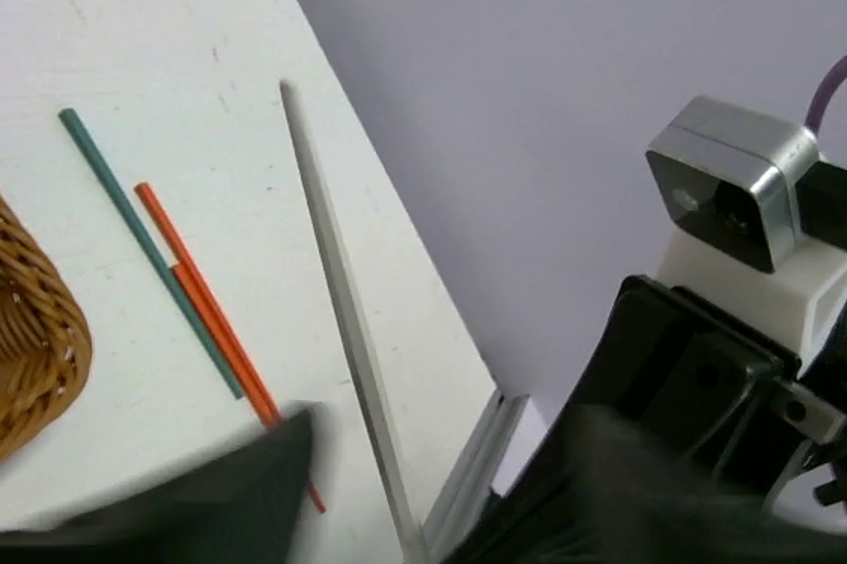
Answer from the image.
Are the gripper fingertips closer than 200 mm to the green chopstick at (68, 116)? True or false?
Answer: false
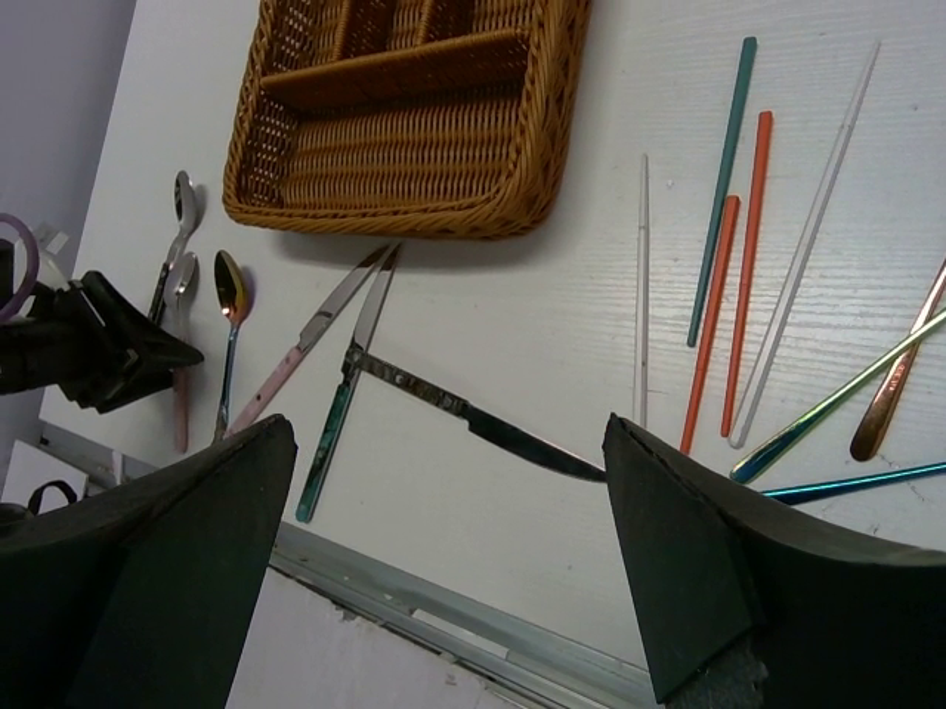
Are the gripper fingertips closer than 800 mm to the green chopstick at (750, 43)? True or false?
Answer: true
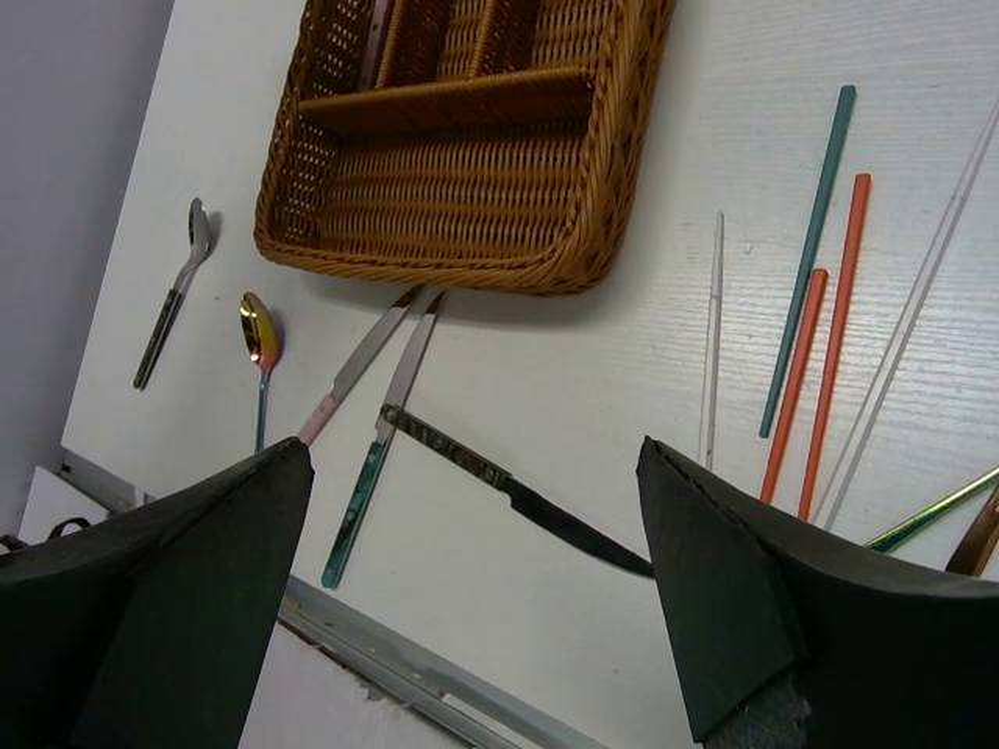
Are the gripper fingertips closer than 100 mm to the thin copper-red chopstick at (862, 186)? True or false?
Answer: false
